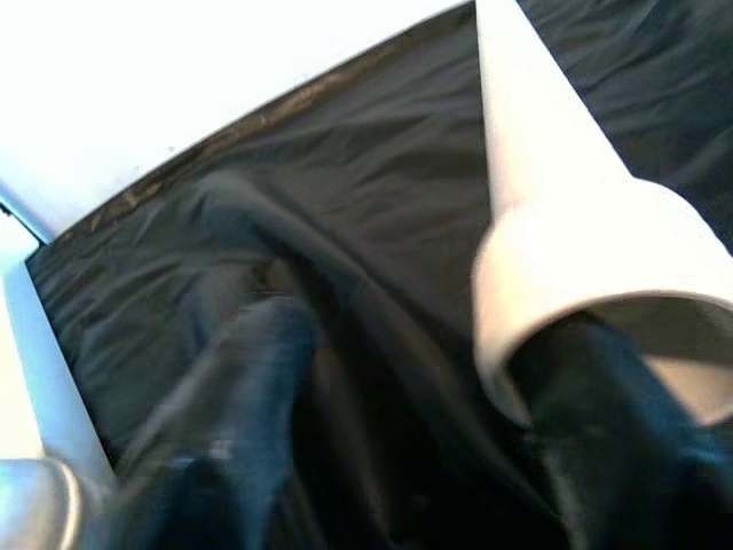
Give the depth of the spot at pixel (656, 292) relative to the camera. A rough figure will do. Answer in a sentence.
The spot at pixel (656, 292) appears at a camera distance of 7 centimetres.

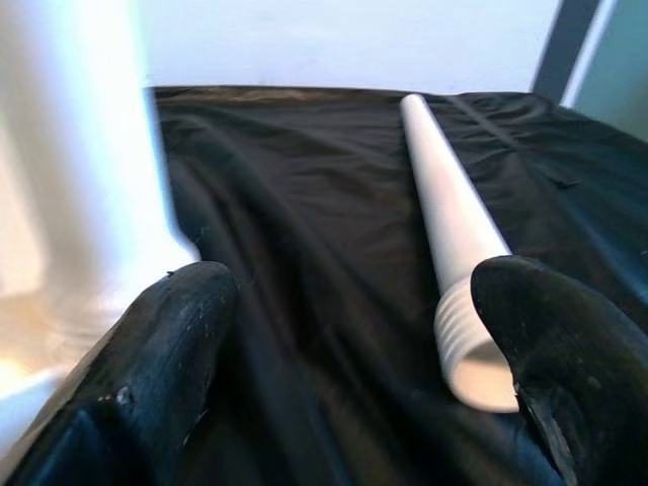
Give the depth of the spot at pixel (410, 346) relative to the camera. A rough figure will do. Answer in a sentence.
The spot at pixel (410, 346) appears at a camera distance of 15 centimetres.

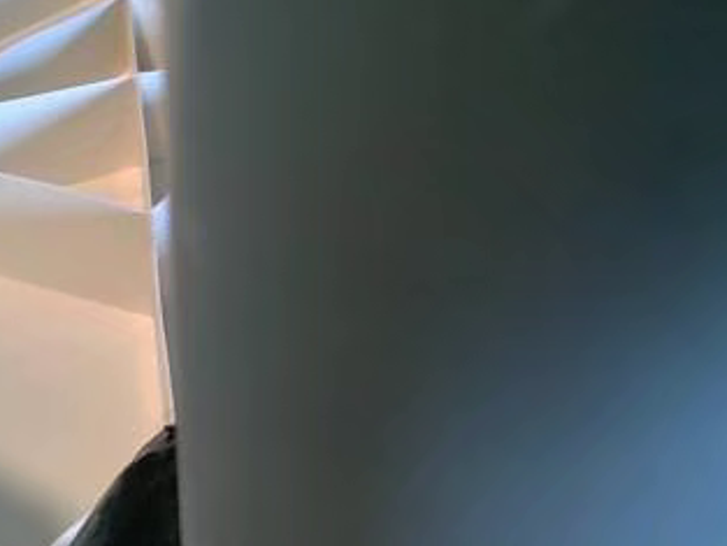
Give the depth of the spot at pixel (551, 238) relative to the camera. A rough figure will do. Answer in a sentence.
The spot at pixel (551, 238) appears at a camera distance of 4 centimetres.

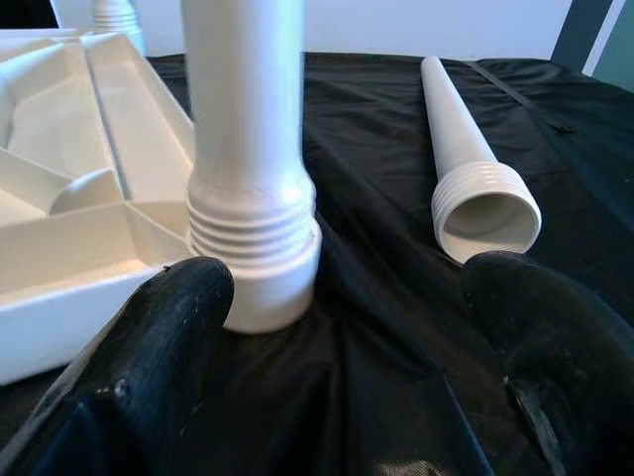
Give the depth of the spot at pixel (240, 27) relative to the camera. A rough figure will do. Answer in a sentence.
The spot at pixel (240, 27) appears at a camera distance of 11 centimetres.

